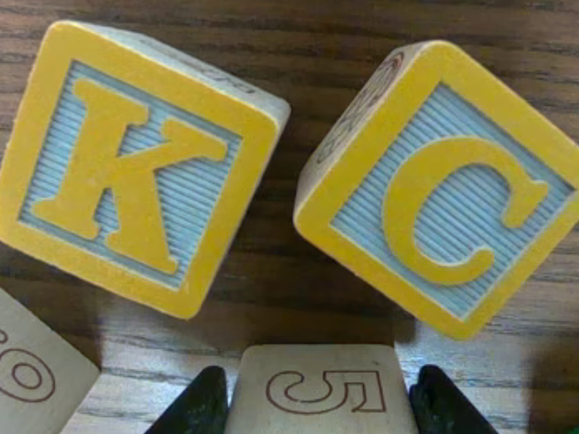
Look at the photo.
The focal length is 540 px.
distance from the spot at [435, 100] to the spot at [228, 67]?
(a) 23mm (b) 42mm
(b) 42mm
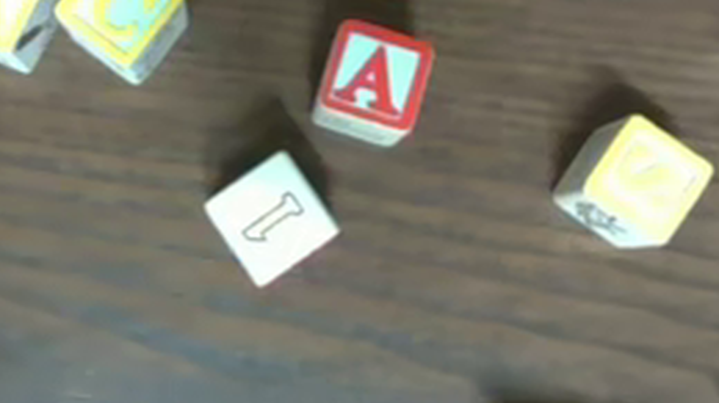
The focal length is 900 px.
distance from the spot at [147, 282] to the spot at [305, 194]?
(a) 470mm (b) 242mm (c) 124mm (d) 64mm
(d) 64mm
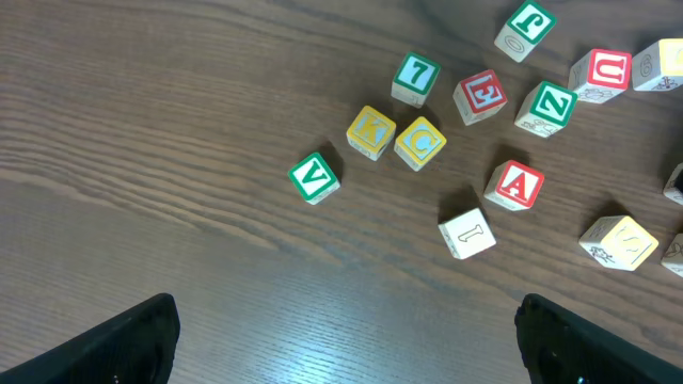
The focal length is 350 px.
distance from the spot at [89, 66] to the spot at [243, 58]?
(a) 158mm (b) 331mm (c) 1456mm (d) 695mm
(a) 158mm
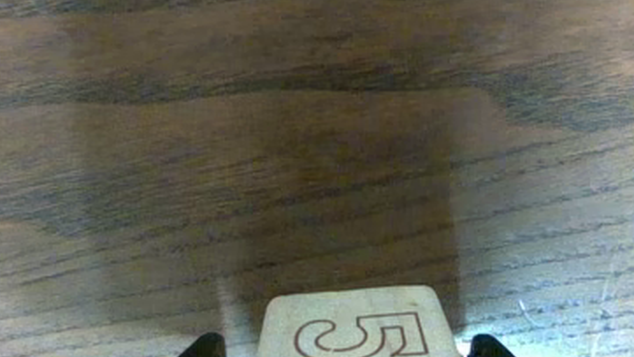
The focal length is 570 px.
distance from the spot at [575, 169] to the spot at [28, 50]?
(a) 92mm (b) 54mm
(a) 92mm
